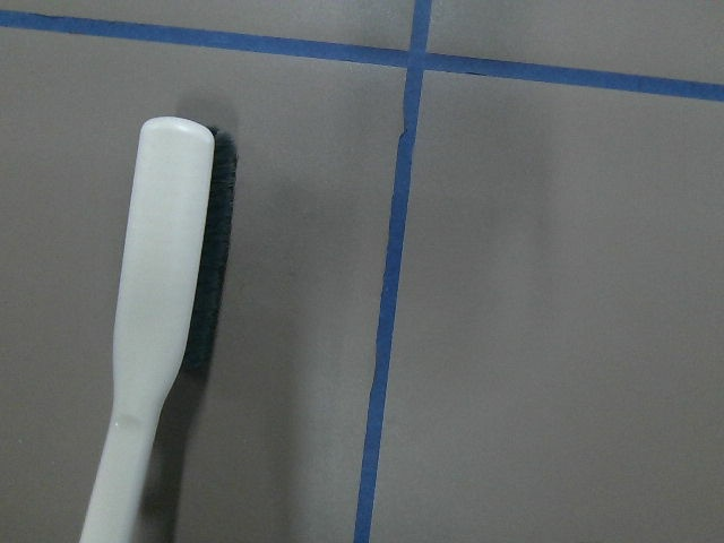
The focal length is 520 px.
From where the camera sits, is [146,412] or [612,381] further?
[612,381]

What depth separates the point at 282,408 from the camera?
33.4 centimetres

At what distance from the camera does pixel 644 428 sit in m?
0.330

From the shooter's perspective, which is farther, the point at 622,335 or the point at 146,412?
the point at 622,335

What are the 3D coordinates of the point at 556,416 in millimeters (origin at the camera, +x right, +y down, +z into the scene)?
(122, 93, 331)

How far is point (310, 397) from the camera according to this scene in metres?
0.333

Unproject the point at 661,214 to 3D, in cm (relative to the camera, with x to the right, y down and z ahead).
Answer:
(18.4, -3.4, 32.2)

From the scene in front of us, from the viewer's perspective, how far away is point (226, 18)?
0.320m

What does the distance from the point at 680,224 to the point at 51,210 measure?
1.291 feet

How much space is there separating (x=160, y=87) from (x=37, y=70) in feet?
0.257

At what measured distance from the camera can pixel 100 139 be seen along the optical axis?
0.327m

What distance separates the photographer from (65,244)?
33.2cm

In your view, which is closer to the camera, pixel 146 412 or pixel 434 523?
pixel 146 412

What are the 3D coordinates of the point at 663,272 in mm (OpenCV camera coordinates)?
(186, 1, 324)

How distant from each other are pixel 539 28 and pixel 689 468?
0.291 meters

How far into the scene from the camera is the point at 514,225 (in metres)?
0.325

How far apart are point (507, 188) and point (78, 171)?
26.9cm

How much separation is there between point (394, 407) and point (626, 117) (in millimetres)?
230

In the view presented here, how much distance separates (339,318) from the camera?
0.330 meters

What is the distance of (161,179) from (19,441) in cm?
20.6

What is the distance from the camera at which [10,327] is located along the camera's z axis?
33.5 centimetres
